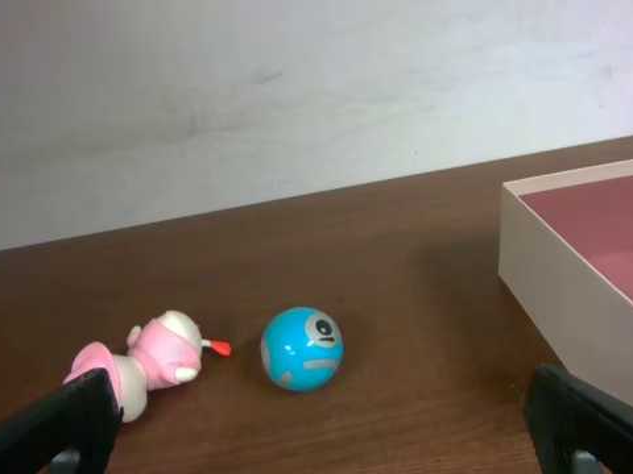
Prompt: If this photo were printed across a two-page spread, which page would the pink toy be on, right or left?
Response: Left

Prompt: Is it untrue that the blue ball is not left of the pink toy?
Response: No

